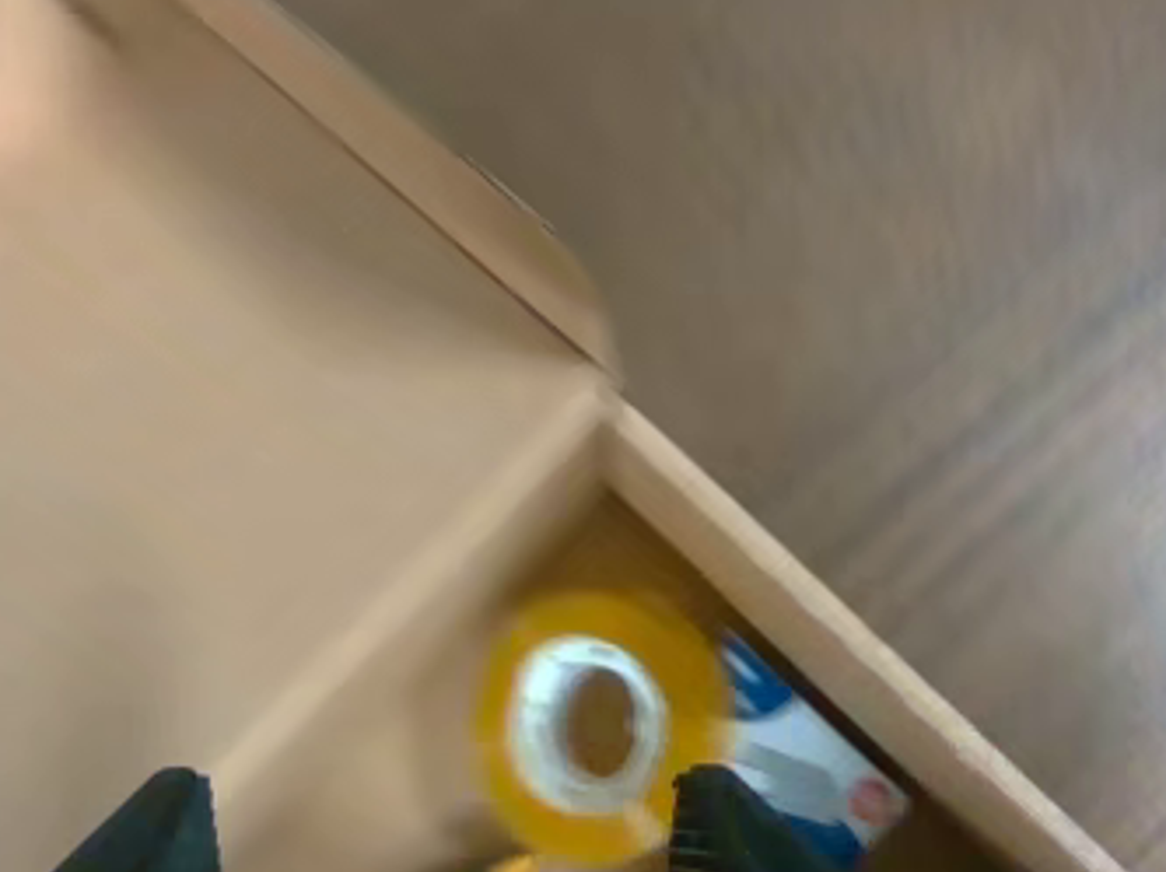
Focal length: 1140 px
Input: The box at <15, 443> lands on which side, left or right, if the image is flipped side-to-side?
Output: Right.
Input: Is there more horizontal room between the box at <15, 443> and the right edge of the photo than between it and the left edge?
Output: Yes.
